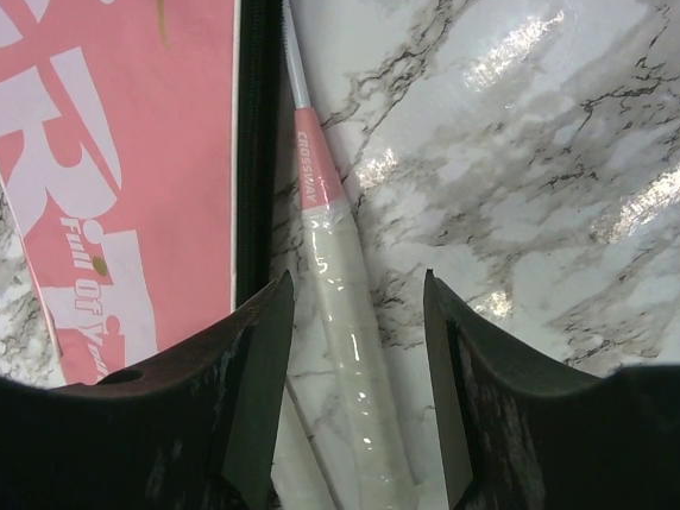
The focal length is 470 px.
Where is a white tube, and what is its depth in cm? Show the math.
Pixel: (332, 241)
Endpoints: (332, 363), (381, 352)
Span in the image = sqrt((381 - 332)**2 + (363 - 352)**2) = 50 px
Real span ~ 2.4 cm
Distance = focal length * real span / span in the image = 470 * 2.4 / 50 = 22.6 cm
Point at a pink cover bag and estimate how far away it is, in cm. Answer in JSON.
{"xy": [115, 57], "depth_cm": 21.0}
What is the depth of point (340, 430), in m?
0.259
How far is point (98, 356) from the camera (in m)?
0.261
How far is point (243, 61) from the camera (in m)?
0.191
